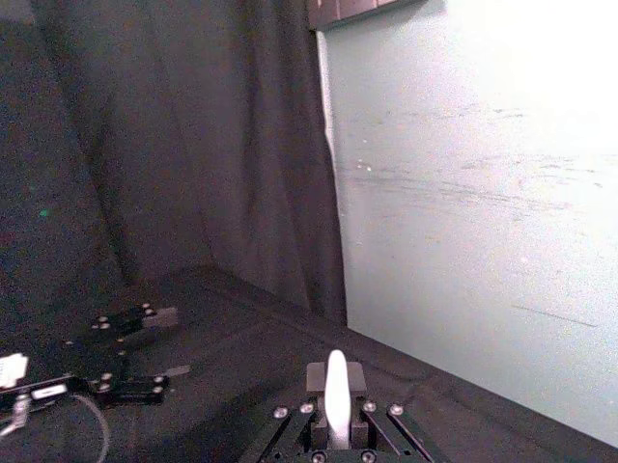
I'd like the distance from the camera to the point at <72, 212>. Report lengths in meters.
Roughly 0.699 m from the viewpoint.
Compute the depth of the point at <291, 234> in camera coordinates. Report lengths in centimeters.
About 92.3 cm.
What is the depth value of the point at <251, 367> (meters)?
I'd say 0.493 m.
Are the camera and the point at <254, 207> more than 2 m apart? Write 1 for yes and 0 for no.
0
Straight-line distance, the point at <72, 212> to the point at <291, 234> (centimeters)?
Roughly 45.6 cm in a straight line.
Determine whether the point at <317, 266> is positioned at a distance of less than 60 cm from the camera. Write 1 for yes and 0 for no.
0
